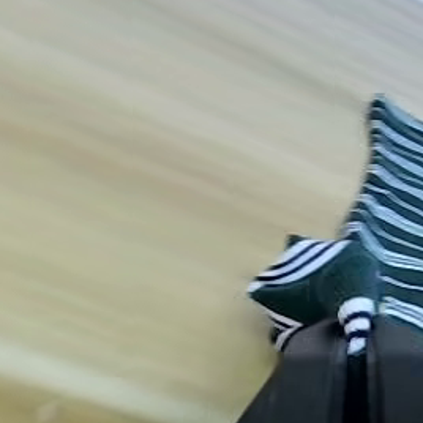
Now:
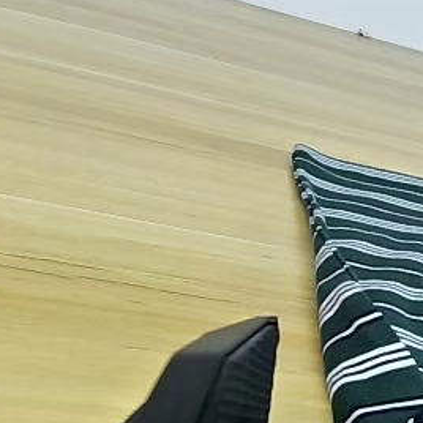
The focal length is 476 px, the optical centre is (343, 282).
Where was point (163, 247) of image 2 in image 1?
[248, 156]
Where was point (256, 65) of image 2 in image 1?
[336, 15]
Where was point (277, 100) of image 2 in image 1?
[353, 51]
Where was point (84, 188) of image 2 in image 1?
[178, 88]
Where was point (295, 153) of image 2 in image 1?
[374, 103]
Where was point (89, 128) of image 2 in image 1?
[183, 36]
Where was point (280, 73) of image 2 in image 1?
[358, 27]
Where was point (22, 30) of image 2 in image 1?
out of view
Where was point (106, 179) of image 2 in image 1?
[198, 85]
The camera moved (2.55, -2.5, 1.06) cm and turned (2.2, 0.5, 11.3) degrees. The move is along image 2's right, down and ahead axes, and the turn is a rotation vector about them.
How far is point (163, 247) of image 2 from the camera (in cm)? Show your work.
Same point in image 1: (248, 156)
Lens distortion: small
Without the rotation = (248, 156) rotated by (-2.2, -0.5, -11.3) degrees = (224, 196)
Parallax in x = 224 - 163 = 61 px
Pixels from centre = 224 - 343 = -119 px
Depth = (focal length · move right - pixels from centre · move ahead) / parallax = (476 · 2.55 - (-119) · 1.06) / 61 = (1213.8 - (-126.14)) / 61 = 1339.94 / 61 = 22.0 cm
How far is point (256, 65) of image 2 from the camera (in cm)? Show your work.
Same point in image 1: (336, 15)
Lens distortion: small
Without the rotation = (336, 15) rotated by (-2.2, -0.5, -11.3) degrees = (283, 45)
Parallax in x = 283 - 256 = 27 px
Pixels from centre = 283 - 343 = -60 px
Depth = (focal length · move right - pixels from centre · move ahead) / parallax = (476 · 2.55 - (-60) · 1.06) / 27 = (1213.8 - (-63.6)) / 27 = 1277.4 / 27 = 47.3 cm
